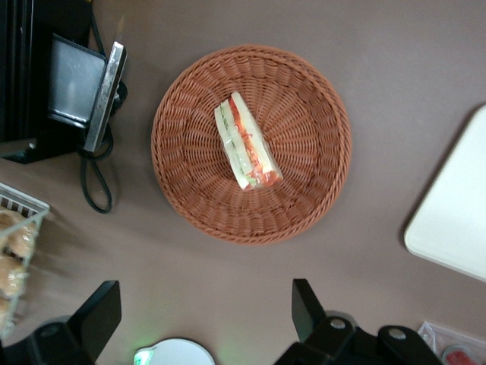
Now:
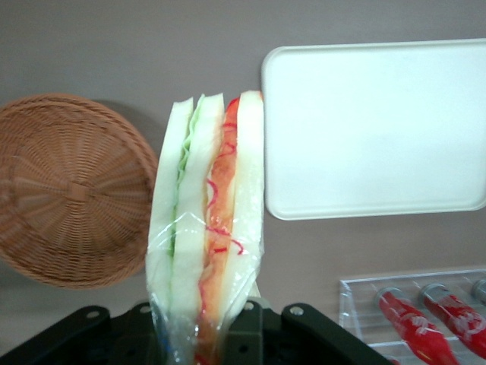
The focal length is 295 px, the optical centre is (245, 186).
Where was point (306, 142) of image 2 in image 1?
[469, 194]
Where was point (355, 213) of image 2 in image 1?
[473, 272]
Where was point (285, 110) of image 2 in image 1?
[468, 158]
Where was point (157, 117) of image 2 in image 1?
[353, 114]
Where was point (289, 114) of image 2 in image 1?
[470, 163]
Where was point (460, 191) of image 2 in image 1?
out of view
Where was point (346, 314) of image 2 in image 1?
hidden
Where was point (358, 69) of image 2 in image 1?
out of view
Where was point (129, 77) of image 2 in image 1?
[349, 67]
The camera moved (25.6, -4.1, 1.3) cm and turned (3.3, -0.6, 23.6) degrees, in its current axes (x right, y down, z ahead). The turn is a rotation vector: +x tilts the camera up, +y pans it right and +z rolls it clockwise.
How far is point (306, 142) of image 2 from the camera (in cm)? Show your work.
In image 1: (469, 194)
Lens distortion: small
Without the rotation = (469, 194) rotated by (-3.3, 0.6, -23.6) degrees = (460, 119)
Disparity in x = 460 - 306 = 154 px
Pixels from centre = 460 - 245 = 215 px
Depth = (focal length * move right - pixels from centre * move ahead) / disparity = (295 * 25.6 - 215 * 1.3) / 154 = (7552 - 279.5) / 154 = 7272.5 / 154 = 47.2 cm
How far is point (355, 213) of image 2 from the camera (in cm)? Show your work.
In image 1: (473, 272)
Lens distortion: small
Without the rotation = (473, 272) rotated by (-3.3, 0.6, -23.6) degrees = (499, 189)
Disparity in x = 499 - 355 = 144 px
Pixels from centre = 499 - 245 = 254 px
Depth = (focal length * move right - pixels from centre * move ahead) / disparity = (295 * 25.6 - 254 * 1.3) / 144 = (7552 - 330.2) / 144 = 7221.8 / 144 = 50.2 cm
